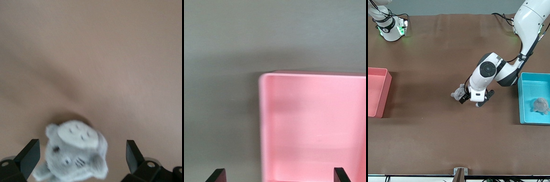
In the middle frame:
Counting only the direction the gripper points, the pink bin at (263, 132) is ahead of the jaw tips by 7.4 in.
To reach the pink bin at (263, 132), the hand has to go left.
